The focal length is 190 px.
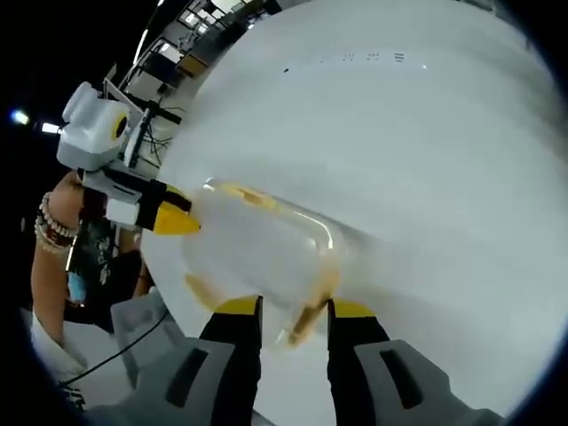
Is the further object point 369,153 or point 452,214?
point 369,153

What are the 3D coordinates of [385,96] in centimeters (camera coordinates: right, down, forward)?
(11.4, -14.6, 17.2)

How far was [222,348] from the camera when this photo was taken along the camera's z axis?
5.7cm

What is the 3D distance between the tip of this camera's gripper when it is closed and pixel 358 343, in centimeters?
6.7

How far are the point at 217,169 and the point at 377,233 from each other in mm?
281

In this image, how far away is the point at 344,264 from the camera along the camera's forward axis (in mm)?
169

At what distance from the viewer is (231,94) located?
0.371 m

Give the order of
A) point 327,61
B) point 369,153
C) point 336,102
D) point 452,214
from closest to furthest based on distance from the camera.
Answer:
point 452,214
point 369,153
point 336,102
point 327,61

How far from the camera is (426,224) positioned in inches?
5.32

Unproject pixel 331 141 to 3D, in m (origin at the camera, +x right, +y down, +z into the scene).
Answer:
(0.046, -0.087, 0.202)

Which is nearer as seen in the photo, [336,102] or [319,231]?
[319,231]

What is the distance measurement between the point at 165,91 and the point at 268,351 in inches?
226.29

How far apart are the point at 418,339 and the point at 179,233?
9.61 inches

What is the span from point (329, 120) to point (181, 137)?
0.514 meters

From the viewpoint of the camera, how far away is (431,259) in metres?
0.127

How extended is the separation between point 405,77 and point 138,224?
1.120 feet

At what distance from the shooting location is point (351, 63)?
0.676 feet

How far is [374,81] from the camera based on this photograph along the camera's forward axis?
7.20 inches

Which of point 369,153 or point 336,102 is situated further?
point 336,102

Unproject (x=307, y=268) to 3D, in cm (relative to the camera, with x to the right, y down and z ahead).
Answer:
(1.6, 5.2, 18.3)

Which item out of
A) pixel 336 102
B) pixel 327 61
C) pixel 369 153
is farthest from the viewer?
pixel 327 61

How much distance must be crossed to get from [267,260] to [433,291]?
174 millimetres

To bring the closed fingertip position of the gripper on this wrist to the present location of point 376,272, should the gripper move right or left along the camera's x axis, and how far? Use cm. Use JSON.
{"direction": "right", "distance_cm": 6.6}

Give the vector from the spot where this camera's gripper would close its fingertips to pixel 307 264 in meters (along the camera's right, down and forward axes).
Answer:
(0.005, -0.007, 0.056)

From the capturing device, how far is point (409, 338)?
0.119 meters

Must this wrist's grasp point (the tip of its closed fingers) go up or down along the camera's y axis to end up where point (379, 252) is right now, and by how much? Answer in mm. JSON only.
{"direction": "up", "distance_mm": 23}

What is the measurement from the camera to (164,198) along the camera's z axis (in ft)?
0.599
